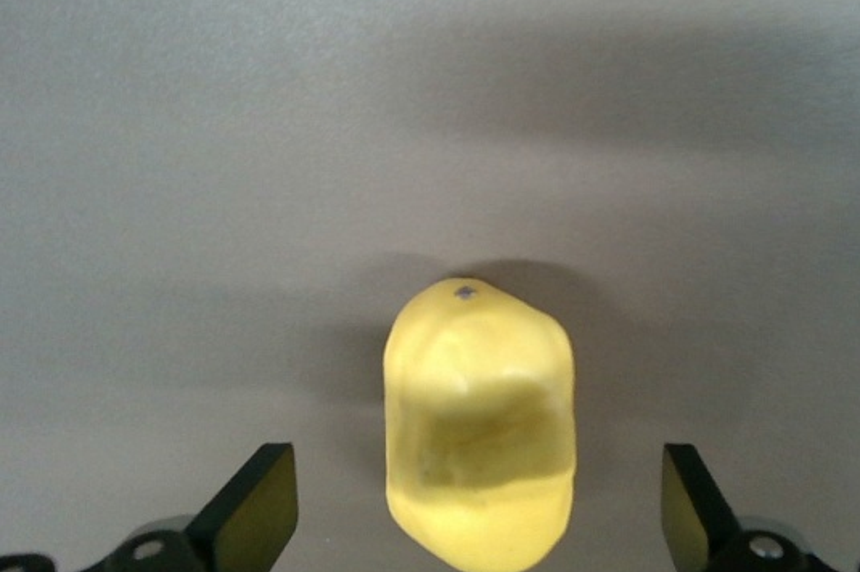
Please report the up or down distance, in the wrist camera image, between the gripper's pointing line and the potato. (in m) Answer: Up 0.019 metres
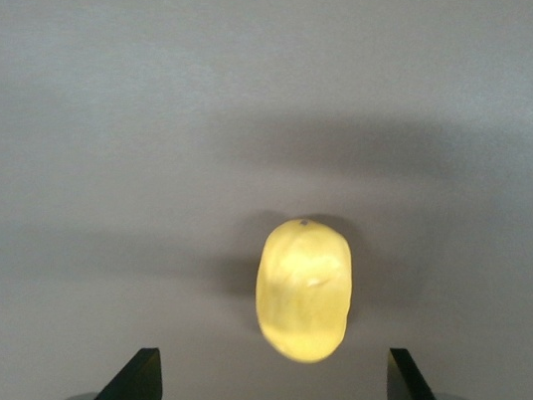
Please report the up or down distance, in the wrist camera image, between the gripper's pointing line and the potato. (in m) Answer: Up 0.025 metres
